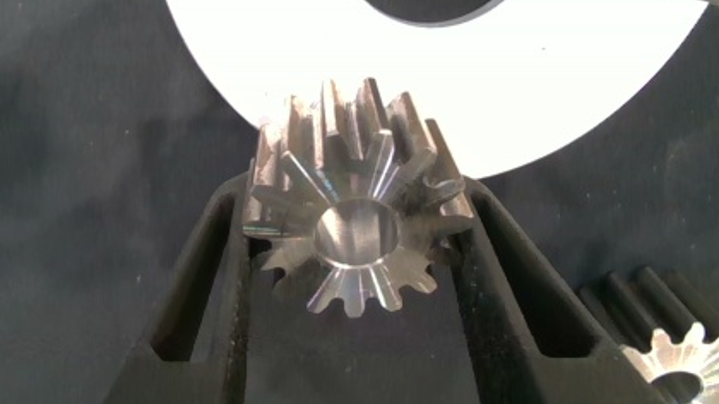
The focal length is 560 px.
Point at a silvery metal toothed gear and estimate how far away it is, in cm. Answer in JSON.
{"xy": [358, 206], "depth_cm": 10.0}
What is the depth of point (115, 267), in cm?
18.7
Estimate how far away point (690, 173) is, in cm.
15.9
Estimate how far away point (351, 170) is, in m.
0.097
